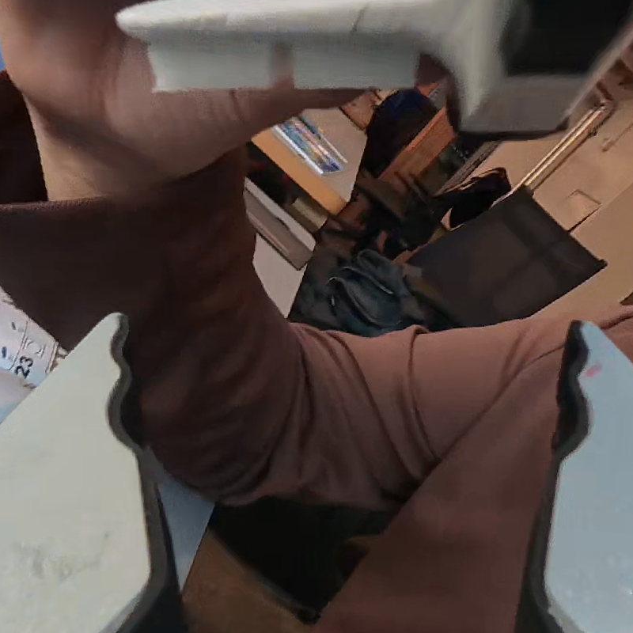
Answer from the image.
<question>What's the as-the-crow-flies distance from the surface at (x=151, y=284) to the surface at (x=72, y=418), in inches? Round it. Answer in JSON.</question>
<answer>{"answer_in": 5}</answer>
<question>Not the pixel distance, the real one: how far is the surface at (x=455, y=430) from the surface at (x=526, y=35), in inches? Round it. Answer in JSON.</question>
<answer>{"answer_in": 13}</answer>
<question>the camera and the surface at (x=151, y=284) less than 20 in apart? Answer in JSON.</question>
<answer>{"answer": true}</answer>
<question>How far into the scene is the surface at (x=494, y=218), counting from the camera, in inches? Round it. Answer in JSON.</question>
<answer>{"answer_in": 72}</answer>
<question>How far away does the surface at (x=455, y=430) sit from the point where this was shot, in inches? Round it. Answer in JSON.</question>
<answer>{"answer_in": 14}</answer>
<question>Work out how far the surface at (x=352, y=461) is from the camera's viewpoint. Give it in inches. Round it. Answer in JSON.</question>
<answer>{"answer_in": 15}</answer>
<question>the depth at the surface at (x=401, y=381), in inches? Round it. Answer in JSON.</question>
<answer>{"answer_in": 15}</answer>
